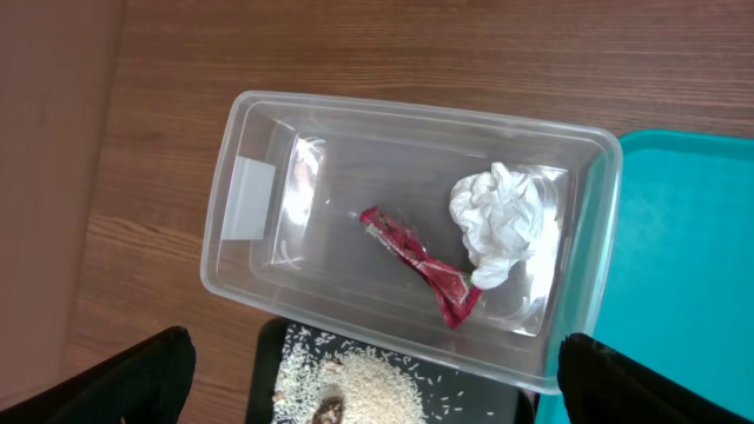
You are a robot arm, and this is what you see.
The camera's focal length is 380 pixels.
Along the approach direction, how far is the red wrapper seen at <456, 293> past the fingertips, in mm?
215 mm

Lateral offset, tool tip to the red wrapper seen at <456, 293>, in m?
right by 0.072 m

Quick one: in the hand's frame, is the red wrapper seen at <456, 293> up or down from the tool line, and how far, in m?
down by 0.151 m

